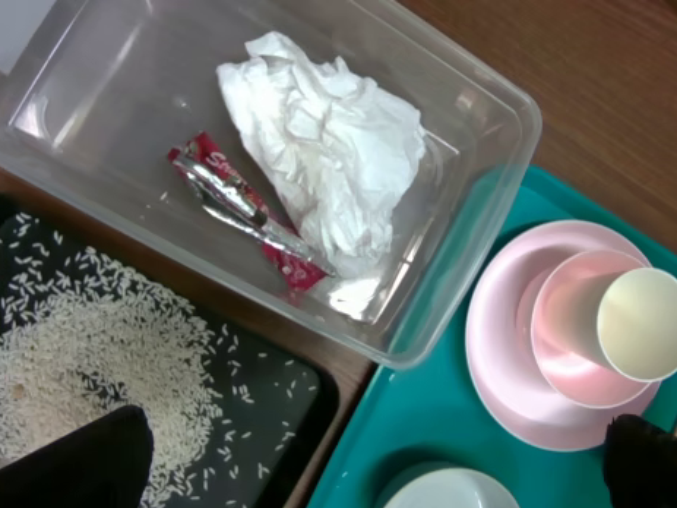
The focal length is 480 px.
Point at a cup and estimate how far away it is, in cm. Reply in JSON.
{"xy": [620, 319], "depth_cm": 32.6}
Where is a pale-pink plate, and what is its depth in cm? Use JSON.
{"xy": [551, 423], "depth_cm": 39.4}
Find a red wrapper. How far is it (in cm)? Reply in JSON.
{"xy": [301, 273], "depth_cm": 34.3}
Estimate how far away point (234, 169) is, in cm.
34.4
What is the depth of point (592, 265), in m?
0.353
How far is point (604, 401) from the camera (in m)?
0.356
